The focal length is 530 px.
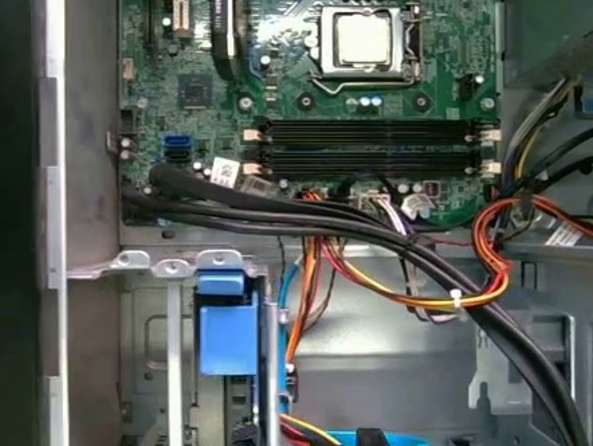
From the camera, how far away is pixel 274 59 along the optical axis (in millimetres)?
347

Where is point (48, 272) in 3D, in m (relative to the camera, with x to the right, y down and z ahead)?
(-0.090, 0.018, 0.188)

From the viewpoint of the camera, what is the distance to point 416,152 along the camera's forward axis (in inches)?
13.54

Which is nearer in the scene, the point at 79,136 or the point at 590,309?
the point at 590,309

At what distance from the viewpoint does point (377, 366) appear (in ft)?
1.19

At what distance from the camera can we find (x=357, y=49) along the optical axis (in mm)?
345

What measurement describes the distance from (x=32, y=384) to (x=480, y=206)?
28.0 cm

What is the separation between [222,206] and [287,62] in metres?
0.12

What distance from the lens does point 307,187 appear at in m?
0.34

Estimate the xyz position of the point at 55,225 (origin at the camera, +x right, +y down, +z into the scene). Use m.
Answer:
(-0.088, 0.001, 0.189)

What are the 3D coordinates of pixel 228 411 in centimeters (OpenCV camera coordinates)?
(-2.7, 7.4, 20.5)

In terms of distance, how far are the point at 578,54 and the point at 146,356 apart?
31.9 cm

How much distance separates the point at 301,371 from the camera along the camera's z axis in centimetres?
35.8

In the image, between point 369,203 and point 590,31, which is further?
point 369,203

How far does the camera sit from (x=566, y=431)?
23.4 centimetres

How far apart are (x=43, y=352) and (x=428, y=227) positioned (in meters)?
0.24

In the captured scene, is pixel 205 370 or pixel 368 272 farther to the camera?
pixel 368 272

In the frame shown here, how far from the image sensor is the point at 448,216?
35.1 cm

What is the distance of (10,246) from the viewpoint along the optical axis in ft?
0.59

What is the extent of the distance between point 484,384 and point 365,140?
16.4 centimetres

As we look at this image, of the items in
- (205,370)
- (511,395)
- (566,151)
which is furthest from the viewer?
(566,151)

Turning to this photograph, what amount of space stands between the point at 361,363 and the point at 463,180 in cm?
14.0

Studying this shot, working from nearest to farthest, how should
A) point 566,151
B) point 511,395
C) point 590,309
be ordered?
point 590,309 → point 511,395 → point 566,151
